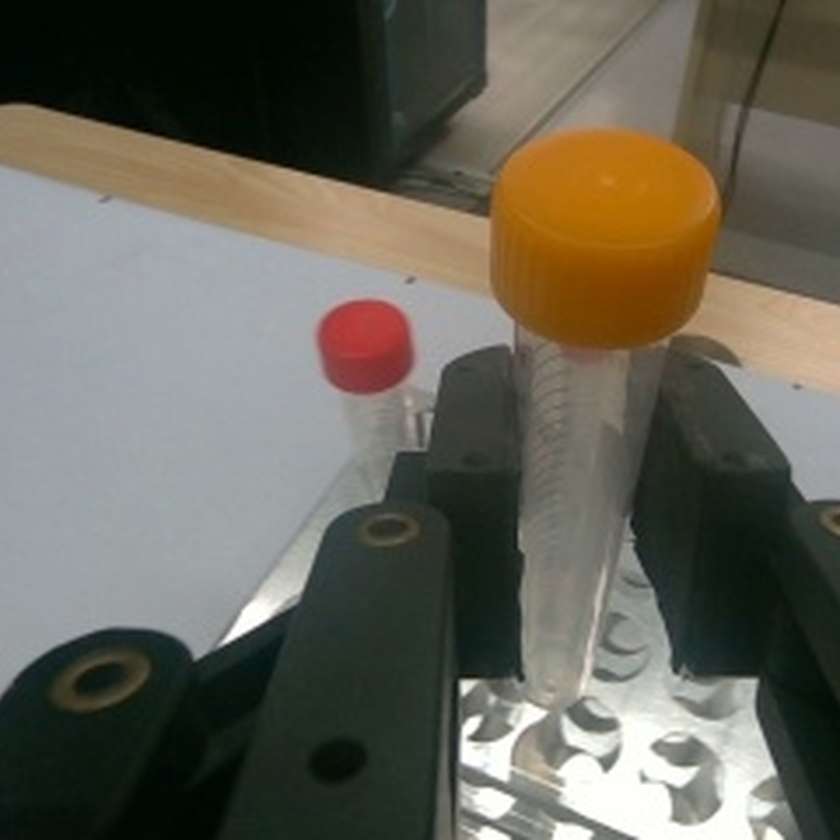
Operator: Would a student be correct in claiming the camera is closer to the orange-capped tube at 607,215 than to the red cap at 365,337?
a: yes
b: no
Robot: a
Operator: If the robot grabbed the orange-capped tube at 607,215 when it meant to grab the red cap at 365,337, did it err to the right or left?
a: left
b: right
Robot: b
Operator: From the camera's viewpoint, would 'go right of the orange-capped tube at 607,215' be a good hint for finding the red cap at 365,337?
a: yes
b: no
Robot: b
Operator: Applying a synthetic depth-of-field filter focused right near the lens, which would lose less detail, the red cap at 365,337 or the orange-capped tube at 607,215?
a: the orange-capped tube
b: the red cap
Robot: a
